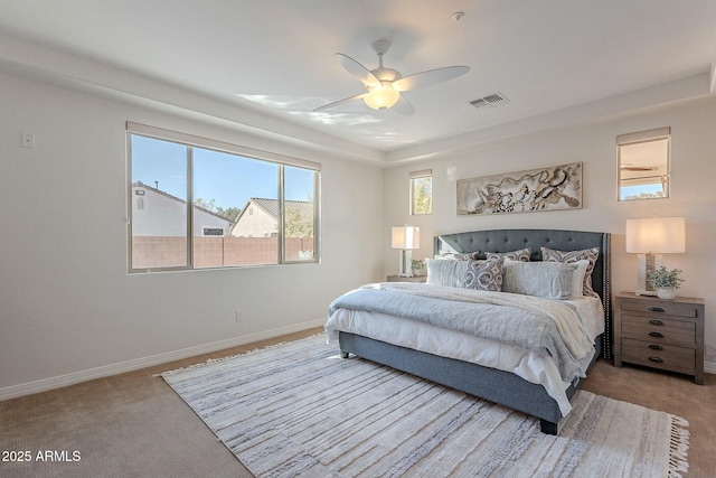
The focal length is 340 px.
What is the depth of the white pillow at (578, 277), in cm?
333.6
